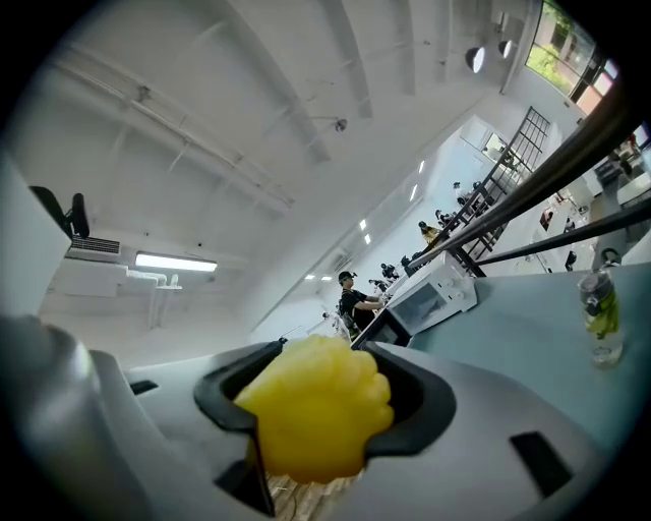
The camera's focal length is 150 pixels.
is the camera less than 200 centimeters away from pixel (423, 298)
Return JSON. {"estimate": true}
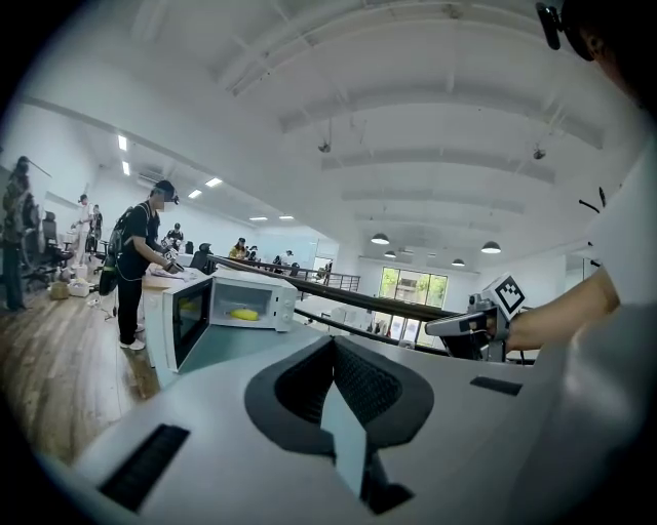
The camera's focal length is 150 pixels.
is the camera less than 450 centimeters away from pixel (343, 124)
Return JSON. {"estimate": true}
